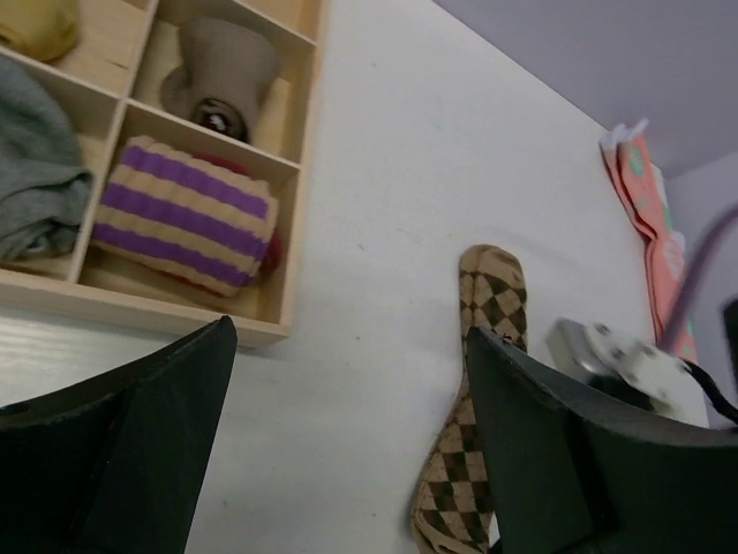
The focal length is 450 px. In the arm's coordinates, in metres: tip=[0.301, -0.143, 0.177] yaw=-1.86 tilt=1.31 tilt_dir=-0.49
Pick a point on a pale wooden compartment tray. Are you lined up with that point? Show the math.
Pale wooden compartment tray: at (93, 293)
Spot straight below the gripper: (203, 385)
Offset right in the picture ~ -0.070 m
Offset up in the picture ~ 0.032 m
Picture right, in the arm's axes = (cos(yaw), sin(yaw)) = (cos(-1.86), sin(-1.86)) = (-0.285, -0.958)
Picture up, in the arm's axes = (-sin(yaw), cos(yaw)) = (0.958, -0.285)
Move = offset right * picture right + offset up * picture up = -0.070 * (-0.285, -0.958) + 0.032 * (0.958, -0.285) = (0.051, 0.058) m
Goal = tip + move = (0.301, -0.143) + (0.051, 0.058) = (0.352, -0.085) m
Length of the move = sqrt(0.051**2 + 0.058**2) = 0.077 m
Lined up (within 0.02 m)? 0.077 >= 0.02, so no
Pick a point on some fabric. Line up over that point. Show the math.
Fabric: at (44, 179)
Spot straight below the gripper: (203, 385)
Offset right in the picture ~ -0.101 m
Offset up in the picture ~ 0.085 m
Picture right, in the arm's axes = (cos(yaw), sin(yaw)) = (cos(-1.86), sin(-1.86)) = (-0.285, -0.958)
Picture up, in the arm's axes = (-sin(yaw), cos(yaw)) = (0.958, -0.285)
Move = offset right * picture right + offset up * picture up = -0.101 * (-0.285, -0.958) + 0.085 * (0.958, -0.285) = (0.110, 0.073) m
Goal = tip + move = (0.301, -0.143) + (0.110, 0.073) = (0.411, -0.070) m
Length of the move = sqrt(0.110**2 + 0.073**2) = 0.132 m
Lined up before the move (within 0.02 m)? 0.132 >= 0.02, so no
